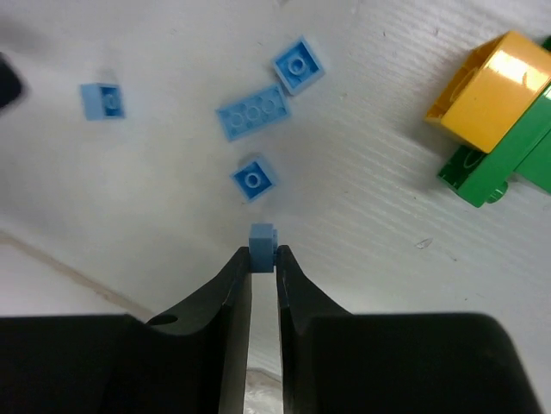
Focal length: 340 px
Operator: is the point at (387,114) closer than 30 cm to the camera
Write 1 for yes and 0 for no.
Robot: 1
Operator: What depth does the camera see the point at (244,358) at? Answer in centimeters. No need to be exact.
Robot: approx. 11 cm
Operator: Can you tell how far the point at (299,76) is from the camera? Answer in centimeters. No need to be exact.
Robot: approx. 14 cm
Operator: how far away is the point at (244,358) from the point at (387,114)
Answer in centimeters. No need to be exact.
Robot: approx. 11 cm
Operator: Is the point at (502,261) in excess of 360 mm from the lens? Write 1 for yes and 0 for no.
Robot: 0
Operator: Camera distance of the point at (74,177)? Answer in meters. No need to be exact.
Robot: approx. 0.18 m
